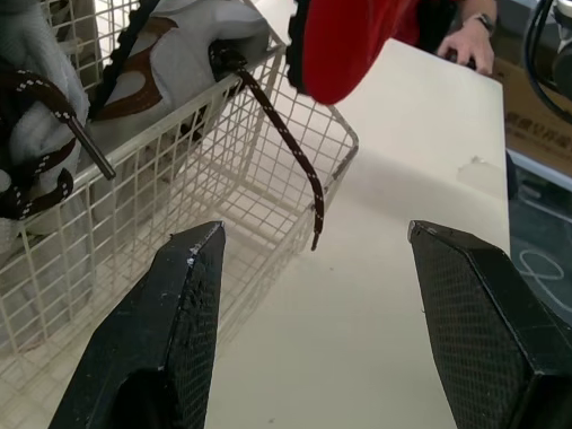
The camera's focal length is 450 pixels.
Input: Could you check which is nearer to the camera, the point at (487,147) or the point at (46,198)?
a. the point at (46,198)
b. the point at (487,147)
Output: a. the point at (46,198)
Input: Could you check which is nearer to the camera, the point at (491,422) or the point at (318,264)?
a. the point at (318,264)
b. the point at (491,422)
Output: b. the point at (491,422)
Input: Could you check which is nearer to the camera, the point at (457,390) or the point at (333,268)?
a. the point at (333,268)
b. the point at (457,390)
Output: b. the point at (457,390)
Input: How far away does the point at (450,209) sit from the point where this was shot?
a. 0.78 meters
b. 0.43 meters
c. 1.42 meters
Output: b. 0.43 meters
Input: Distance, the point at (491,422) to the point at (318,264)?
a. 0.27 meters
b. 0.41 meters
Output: a. 0.27 meters
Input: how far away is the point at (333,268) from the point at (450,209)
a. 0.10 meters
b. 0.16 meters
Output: b. 0.16 meters
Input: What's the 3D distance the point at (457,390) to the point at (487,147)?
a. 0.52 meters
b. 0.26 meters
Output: a. 0.52 meters
